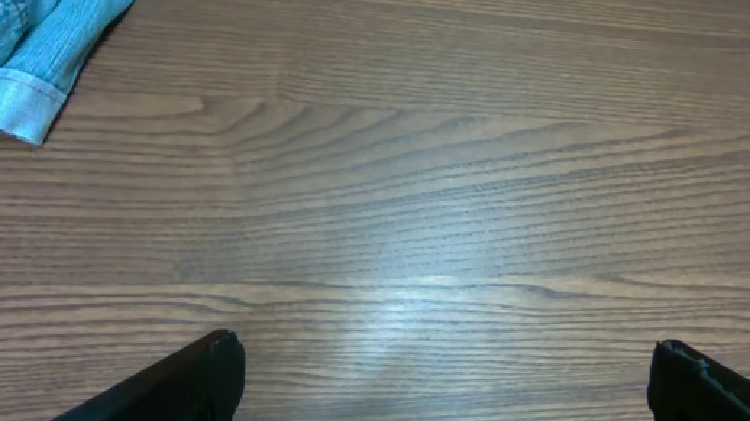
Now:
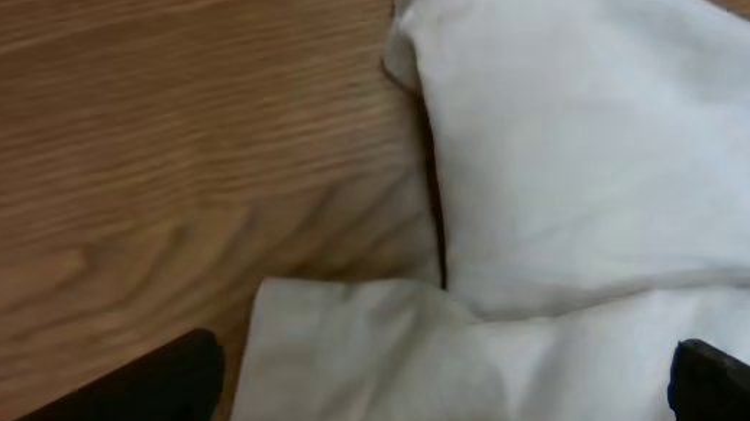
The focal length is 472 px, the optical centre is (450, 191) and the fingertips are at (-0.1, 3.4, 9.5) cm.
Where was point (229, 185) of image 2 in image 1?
[297, 90]
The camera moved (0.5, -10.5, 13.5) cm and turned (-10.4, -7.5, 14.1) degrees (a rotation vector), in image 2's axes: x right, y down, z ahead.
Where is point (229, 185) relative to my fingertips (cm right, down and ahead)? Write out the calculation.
In image 1: (297, 90)
Lens distortion: small
With the camera's turn undone = (297, 90) rotated by (10.4, 7.5, -14.1) degrees = (326, 37)
Parallax in y = 37 − 185 = -148 px
Pixels from centre = 37 − 191 = -154 px
Depth = (focal length × move down − pixels from centre × move ahead) ÷ parallax = (472 × (-10.5) − (-154) × 13.5) ÷ (-148) = (-4956 − (-2079)) ÷ (-148) = -2877 ÷ (-148) = 19.4 cm
Right of the camera = (x − centre x) × depth ÷ focal length = (229 − 450) × 19.4 ÷ 472 = -9.1 cm
Down from the camera = (y − centre y) × depth ÷ focal length = (185 − 191) × 19.4 ÷ 472 = -0.2 cm
From the fingertips = (right, down, depth) − fingertips = (-9.1, -0.2, 19.4) − (-0.1, 3.4, 9.5) = (-9.0, -3.6, 9.9) cm
If I closed now, would that point be between the fingertips? no
